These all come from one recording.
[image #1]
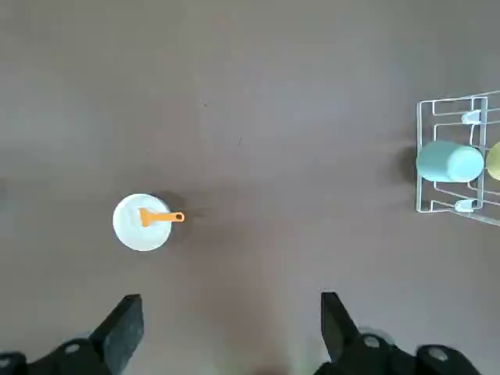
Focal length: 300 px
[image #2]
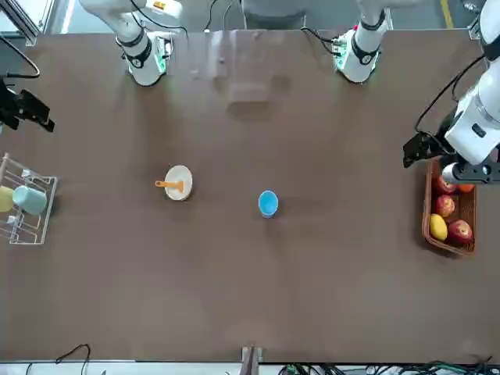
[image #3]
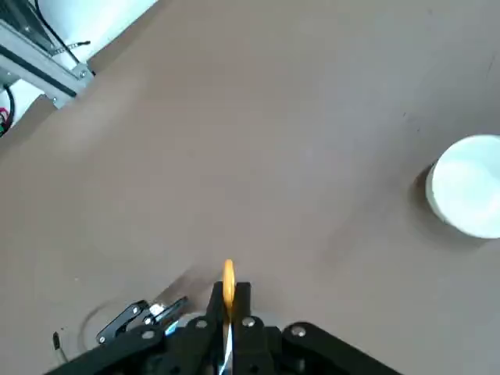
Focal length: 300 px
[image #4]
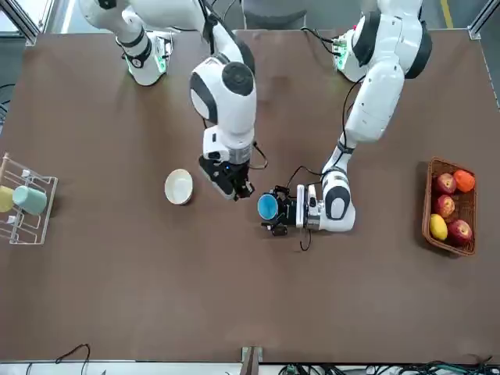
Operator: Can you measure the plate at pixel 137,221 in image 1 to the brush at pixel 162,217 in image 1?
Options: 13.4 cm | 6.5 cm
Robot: 6.5 cm
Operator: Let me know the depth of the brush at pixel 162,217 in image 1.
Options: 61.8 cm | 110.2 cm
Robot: 61.8 cm
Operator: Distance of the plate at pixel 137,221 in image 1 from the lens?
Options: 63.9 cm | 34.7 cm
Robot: 63.9 cm
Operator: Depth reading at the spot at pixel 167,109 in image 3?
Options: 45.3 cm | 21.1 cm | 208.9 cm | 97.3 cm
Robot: 45.3 cm
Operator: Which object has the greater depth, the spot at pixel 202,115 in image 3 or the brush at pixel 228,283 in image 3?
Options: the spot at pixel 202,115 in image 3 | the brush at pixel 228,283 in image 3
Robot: the spot at pixel 202,115 in image 3
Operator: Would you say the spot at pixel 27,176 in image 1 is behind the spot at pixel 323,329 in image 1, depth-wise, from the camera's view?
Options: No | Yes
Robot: Yes
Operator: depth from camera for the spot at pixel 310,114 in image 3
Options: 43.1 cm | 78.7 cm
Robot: 43.1 cm
